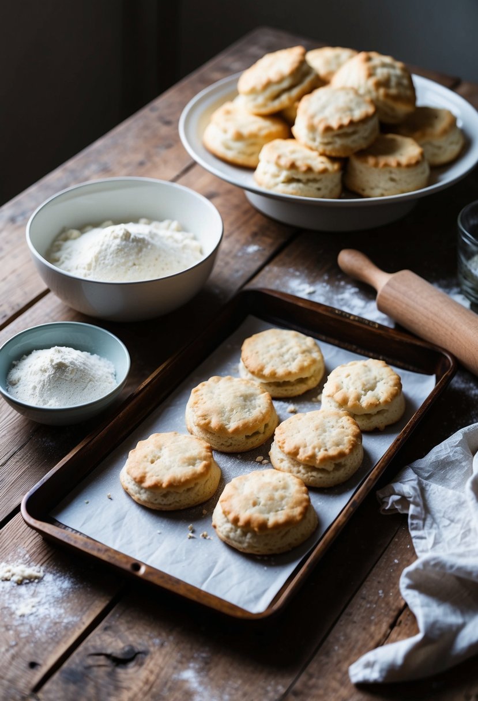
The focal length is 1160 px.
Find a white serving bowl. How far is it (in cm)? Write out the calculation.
Location: (123, 211)
Edges: (28, 246), (220, 242)
Span in pixels = √((220 − 28)² + (246 − 242)²) = 192 px
Real span ≈ 16.5 cm
Distance from the camera = focal length × real span ÷ span in pixels = 1160 × 16.5 ÷ 192 = 99.7 cm
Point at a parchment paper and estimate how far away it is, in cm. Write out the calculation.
Location: (172, 526)
Edges: (110, 546), (432, 378)
Span in pixels = √((432 − 110)² + (546 − 378)²) = 363 px
Real span ≈ 25.2 cm
Distance from the camera = focal length × real span ÷ span in pixels = 1160 × 25.2 ÷ 363 = 80.5 cm
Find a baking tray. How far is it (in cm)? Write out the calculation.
Location: (183, 380)
Edges: (64, 545), (407, 335)
Span in pixels = √((407 − 64)² + (545 − 335)²) = 402 px
Real span ≈ 29.8 cm
Distance from the camera = focal length × real span ÷ span in pixels = 1160 × 29.8 ÷ 402 = 86.0 cm
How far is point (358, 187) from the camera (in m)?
1.06
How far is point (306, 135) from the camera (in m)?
1.04
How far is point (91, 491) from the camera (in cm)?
82.6
